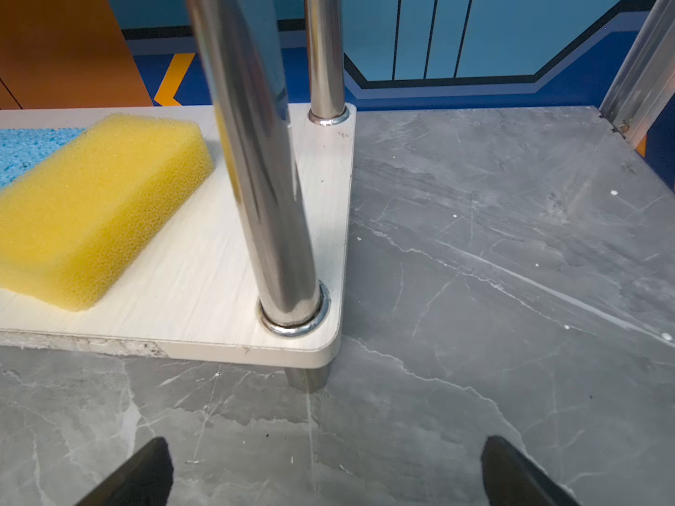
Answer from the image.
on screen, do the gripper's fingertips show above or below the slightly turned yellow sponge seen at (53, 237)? below
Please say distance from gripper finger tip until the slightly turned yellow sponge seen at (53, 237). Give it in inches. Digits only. 5
